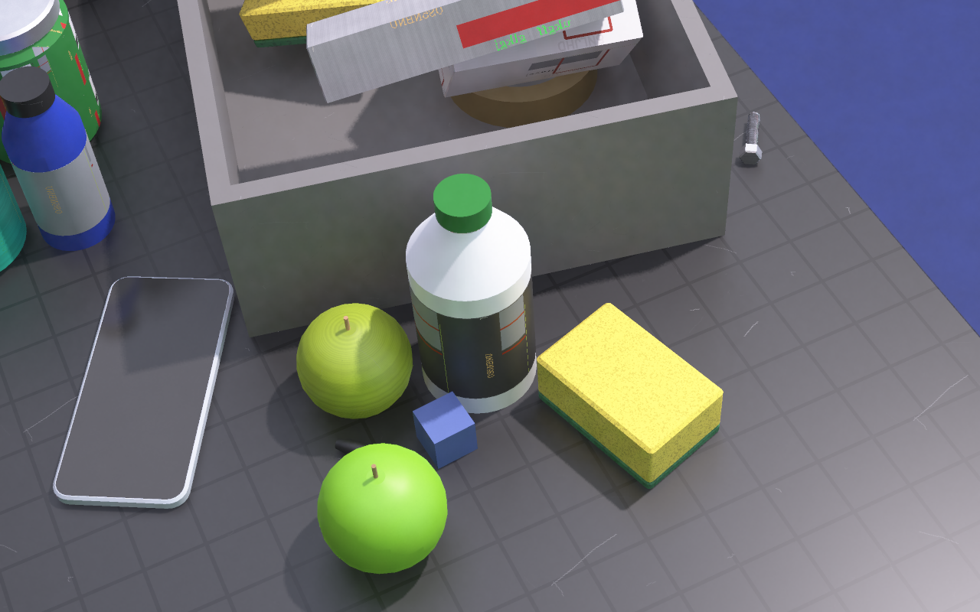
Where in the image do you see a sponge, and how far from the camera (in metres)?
[629, 395], 0.874 metres

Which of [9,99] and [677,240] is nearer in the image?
[9,99]

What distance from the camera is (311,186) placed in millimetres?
874

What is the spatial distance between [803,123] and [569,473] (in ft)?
4.32

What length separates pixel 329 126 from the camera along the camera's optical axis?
1.06 metres

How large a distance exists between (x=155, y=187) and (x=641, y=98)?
32.7 cm

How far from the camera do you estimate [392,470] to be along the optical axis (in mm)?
824

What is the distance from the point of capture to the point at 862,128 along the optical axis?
2.10 meters

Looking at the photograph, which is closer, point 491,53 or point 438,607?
point 438,607

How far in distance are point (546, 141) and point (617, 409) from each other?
0.15m

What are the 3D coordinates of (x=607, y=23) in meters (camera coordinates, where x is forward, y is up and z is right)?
(0.975, 0.173, 0.072)

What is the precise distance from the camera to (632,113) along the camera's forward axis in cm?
89.3

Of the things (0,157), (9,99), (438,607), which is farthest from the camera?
(0,157)

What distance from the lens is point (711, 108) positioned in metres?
0.90

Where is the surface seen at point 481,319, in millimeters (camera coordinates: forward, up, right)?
(850, -7, -4)

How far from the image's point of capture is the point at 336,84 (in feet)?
3.08

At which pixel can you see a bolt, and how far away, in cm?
[751,146], 102.0 cm

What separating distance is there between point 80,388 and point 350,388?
179mm

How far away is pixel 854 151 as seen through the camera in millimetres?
2073
